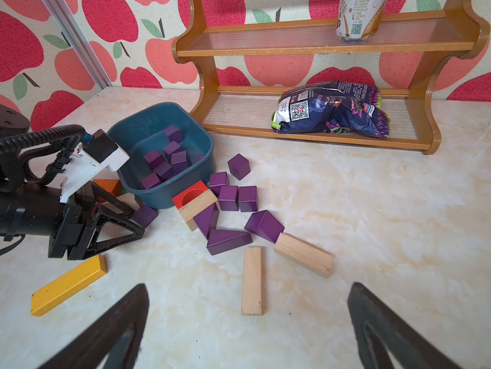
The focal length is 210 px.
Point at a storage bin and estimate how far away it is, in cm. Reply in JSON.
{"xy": [141, 114], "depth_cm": 46.6}
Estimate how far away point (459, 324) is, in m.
0.221
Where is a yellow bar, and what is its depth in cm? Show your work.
Location: (68, 284)
Edge pixels: (61, 275), (73, 294)
Apparent size = √((73 − 61)² + (294 − 275)²) = 22 px
True size ≈ 3.3 cm
Distance = focal length × true size / apparent size = 210 × 3.3 / 22 = 31.5 cm
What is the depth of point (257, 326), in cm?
24.3
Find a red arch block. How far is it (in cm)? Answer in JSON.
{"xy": [193, 196], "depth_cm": 35.7}
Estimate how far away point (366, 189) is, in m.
0.344
